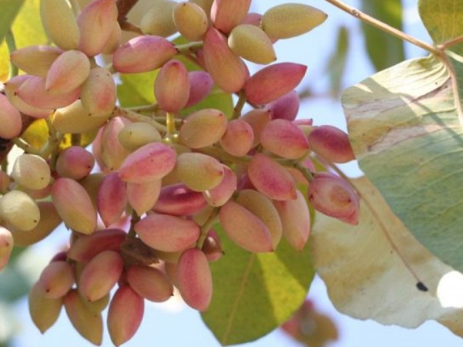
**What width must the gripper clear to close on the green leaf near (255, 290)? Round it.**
approx. 4 centimetres

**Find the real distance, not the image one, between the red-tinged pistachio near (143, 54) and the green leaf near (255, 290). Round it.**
approx. 14 centimetres

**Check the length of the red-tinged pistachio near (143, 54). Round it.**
approx. 2 centimetres

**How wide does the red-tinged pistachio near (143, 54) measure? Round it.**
approx. 1 centimetre

